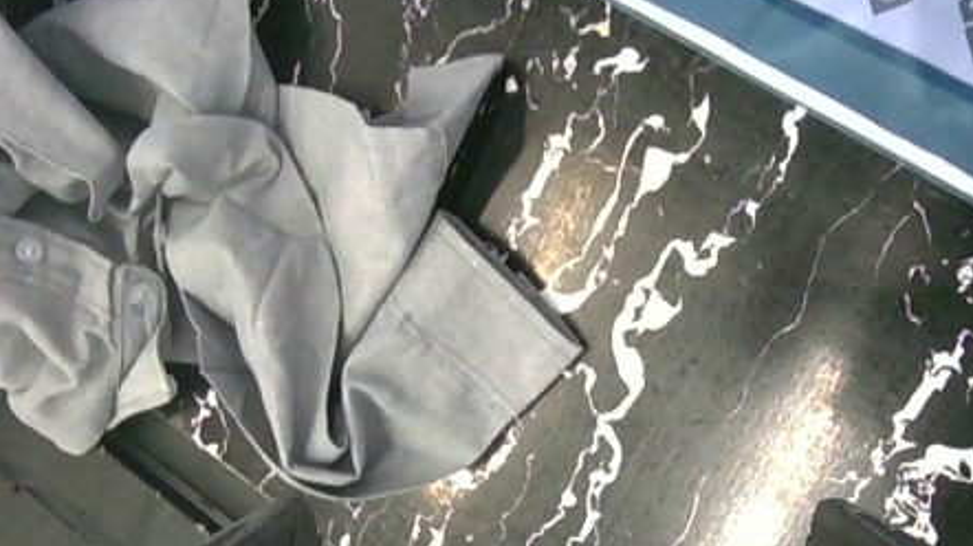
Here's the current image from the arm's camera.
Q1. Relative to my fingertips, how far to the side is the grey shirt at pixel <108, 199>?
A1. 0.227 m left

Q2. Would a 0.46 m advance of the TCP along its approach vector fall short of the grey shirt at pixel <108, 199>? Return a boolean.
A2. False

